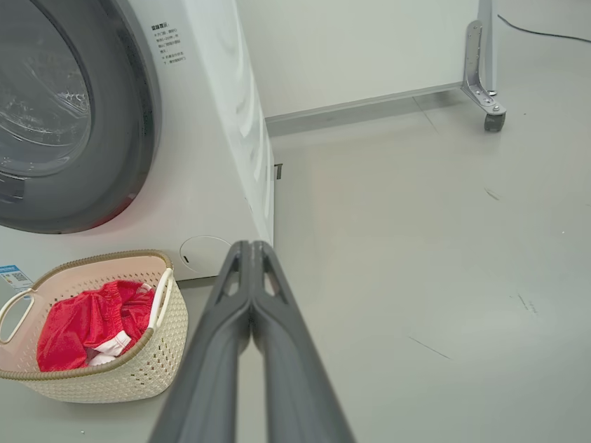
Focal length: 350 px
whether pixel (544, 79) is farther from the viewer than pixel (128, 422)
Yes.
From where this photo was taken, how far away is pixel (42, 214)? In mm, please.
476 millimetres.
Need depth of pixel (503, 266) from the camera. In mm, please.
613 millimetres.
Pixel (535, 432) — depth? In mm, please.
425 millimetres.
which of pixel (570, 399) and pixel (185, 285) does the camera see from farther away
Pixel (185, 285).
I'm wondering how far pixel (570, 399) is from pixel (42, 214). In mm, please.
736 millimetres.
